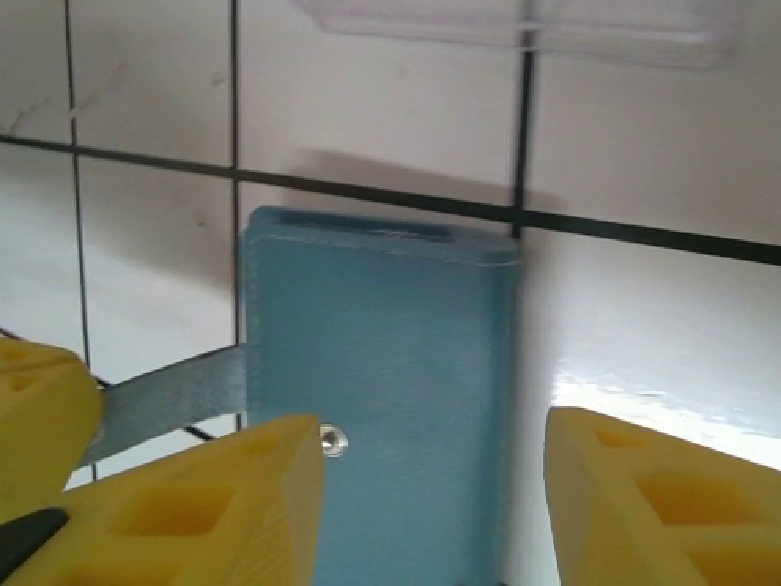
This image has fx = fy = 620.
To center on the grey strap at pixel (167,404), the arm must translate left.
In camera coordinates, the grey strap at pixel (167,404) has a depth of 16.1 cm.
